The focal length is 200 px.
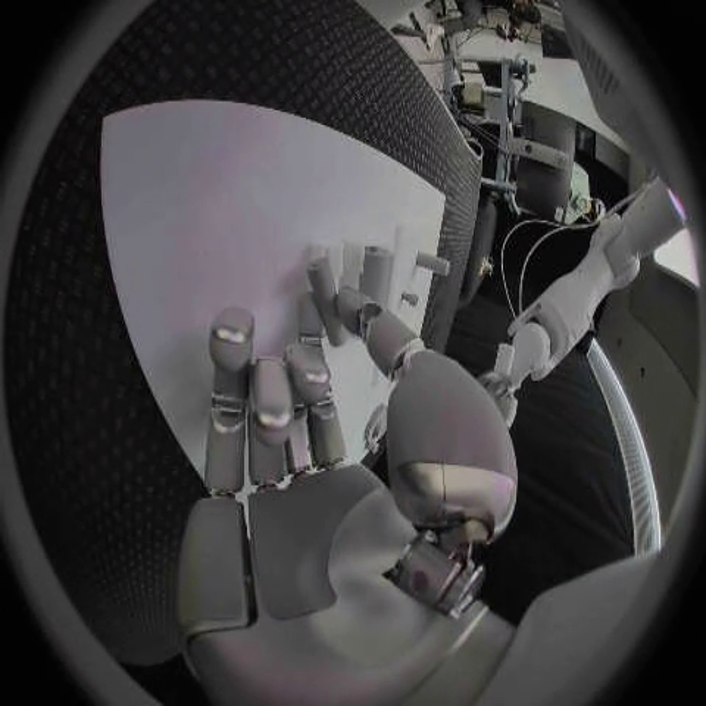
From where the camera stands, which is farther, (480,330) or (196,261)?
(480,330)

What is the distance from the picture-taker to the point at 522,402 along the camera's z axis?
3.530 ft

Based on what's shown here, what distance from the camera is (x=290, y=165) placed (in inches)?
3.62

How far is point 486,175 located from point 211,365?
136.1cm

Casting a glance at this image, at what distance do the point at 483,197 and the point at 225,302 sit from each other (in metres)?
1.321

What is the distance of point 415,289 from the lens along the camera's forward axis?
0.273 metres

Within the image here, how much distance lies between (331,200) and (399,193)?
9.3cm

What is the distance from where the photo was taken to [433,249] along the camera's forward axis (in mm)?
282

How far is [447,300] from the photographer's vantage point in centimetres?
48.9

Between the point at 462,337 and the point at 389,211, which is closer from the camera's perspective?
the point at 389,211

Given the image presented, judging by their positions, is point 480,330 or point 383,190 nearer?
point 383,190

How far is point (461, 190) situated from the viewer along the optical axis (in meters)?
0.322

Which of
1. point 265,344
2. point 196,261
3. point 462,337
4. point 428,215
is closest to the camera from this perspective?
point 196,261

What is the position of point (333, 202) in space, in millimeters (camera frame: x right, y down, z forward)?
(-11, -84, 123)

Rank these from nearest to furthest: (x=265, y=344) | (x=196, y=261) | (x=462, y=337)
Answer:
(x=196, y=261), (x=265, y=344), (x=462, y=337)

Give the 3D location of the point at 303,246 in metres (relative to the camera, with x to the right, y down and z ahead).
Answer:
(-0.029, -0.056, 0.120)

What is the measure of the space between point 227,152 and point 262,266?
55 millimetres

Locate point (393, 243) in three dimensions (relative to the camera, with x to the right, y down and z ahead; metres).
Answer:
(0.048, -0.092, 0.193)

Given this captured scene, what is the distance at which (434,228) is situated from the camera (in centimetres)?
26.6

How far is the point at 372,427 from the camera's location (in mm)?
316

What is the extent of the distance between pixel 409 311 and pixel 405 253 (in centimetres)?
7.9

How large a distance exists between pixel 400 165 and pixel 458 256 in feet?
1.225

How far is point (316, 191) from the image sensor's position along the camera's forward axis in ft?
0.365
